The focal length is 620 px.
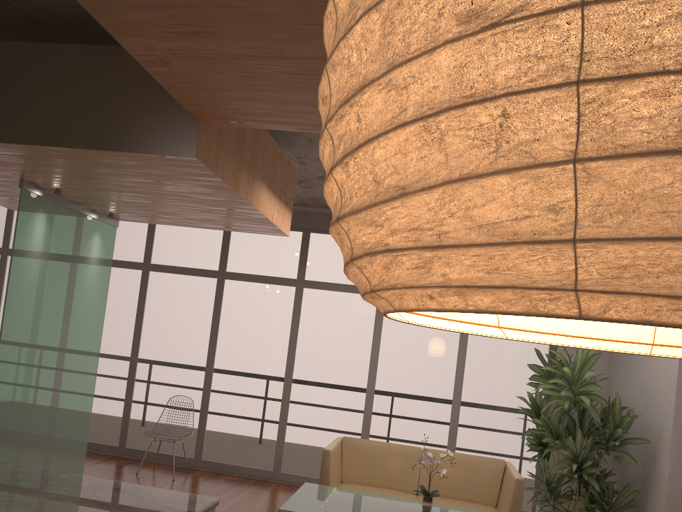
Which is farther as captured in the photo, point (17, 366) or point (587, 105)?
point (17, 366)

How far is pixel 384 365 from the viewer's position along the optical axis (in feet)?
23.9

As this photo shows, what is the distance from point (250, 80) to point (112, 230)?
3.36 metres

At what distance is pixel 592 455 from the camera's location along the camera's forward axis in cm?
534

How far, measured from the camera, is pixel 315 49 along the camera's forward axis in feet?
7.64

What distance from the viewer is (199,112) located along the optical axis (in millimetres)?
3109

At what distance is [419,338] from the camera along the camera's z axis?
7.29 meters

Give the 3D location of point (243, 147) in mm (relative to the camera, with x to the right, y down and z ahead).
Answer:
(-619, -688, 4012)

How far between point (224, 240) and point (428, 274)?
25.3 ft

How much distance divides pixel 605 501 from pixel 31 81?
18.7ft

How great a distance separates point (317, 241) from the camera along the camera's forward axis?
766 cm

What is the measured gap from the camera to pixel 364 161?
304 mm

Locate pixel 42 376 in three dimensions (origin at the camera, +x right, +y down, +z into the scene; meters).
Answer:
(-2.30, 0.92, 4.65)

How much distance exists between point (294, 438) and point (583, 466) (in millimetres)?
3407

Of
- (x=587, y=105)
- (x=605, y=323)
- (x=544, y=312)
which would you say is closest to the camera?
(x=587, y=105)

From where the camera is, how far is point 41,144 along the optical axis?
341cm

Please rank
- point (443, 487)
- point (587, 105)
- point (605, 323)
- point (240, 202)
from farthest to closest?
point (443, 487) > point (240, 202) > point (605, 323) > point (587, 105)

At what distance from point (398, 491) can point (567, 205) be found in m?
6.05

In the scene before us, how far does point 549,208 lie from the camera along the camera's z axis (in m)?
0.24

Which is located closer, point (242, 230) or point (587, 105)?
point (587, 105)

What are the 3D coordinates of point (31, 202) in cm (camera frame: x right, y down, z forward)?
(-221, -38, 443)

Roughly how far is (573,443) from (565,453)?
0.51ft

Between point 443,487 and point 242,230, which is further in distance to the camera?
point 443,487
